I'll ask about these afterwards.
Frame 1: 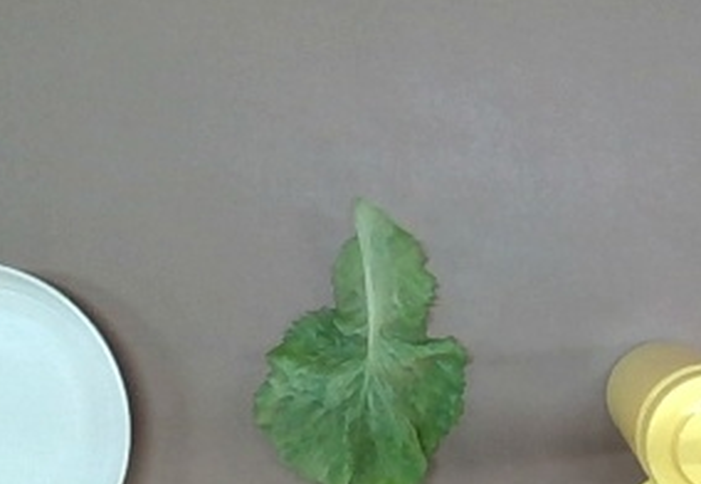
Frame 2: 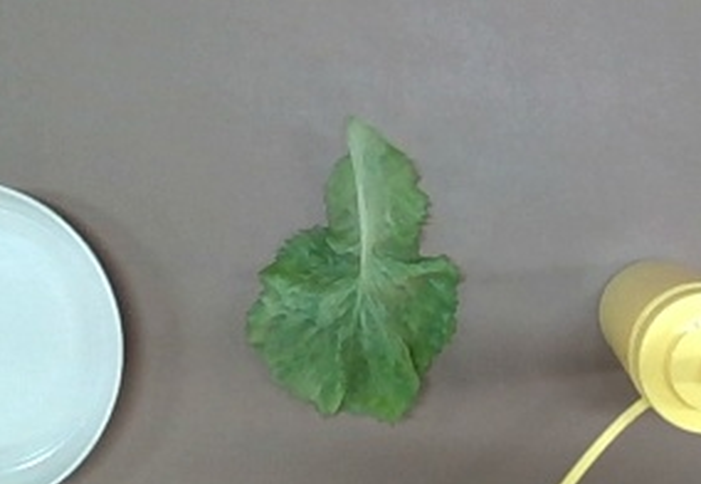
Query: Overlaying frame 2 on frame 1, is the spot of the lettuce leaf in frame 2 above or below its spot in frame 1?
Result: above
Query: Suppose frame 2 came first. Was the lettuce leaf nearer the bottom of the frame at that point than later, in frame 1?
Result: no
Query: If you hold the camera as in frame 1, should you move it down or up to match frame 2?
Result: down
